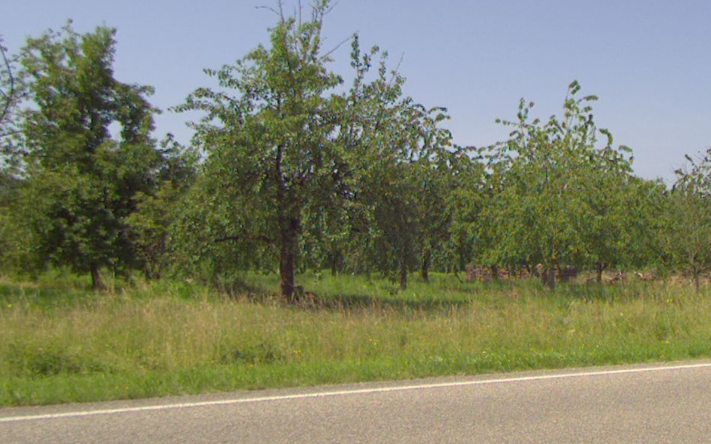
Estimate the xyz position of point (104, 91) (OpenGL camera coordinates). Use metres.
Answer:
(-8.30, 4.20, -27.97)

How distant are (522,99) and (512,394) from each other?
17250 millimetres

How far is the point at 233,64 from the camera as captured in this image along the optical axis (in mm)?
17673

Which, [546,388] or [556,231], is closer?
[546,388]

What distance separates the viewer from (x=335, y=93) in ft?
60.2

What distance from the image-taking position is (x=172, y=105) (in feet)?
58.4

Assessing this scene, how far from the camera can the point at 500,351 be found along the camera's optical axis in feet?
35.3

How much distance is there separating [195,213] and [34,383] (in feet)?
34.9

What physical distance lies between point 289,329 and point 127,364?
8.88ft

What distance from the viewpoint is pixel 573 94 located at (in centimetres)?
2472

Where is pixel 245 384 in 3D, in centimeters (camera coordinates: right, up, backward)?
(-120, -172, -890)

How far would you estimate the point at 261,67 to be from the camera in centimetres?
1798

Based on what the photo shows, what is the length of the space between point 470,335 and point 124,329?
17.2 ft

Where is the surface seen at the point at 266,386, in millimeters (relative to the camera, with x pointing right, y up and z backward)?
(-951, -1723, -8733)

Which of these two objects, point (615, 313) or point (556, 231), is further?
point (556, 231)

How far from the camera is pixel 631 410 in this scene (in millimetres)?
7333

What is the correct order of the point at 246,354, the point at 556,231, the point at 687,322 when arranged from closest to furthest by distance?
the point at 246,354 < the point at 687,322 < the point at 556,231

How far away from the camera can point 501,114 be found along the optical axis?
2479 cm

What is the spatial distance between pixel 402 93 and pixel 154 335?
1124cm

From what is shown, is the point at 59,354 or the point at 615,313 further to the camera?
the point at 615,313

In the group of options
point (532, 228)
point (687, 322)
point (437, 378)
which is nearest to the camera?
point (437, 378)

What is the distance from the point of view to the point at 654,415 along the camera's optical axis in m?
7.13

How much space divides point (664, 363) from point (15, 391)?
309 inches
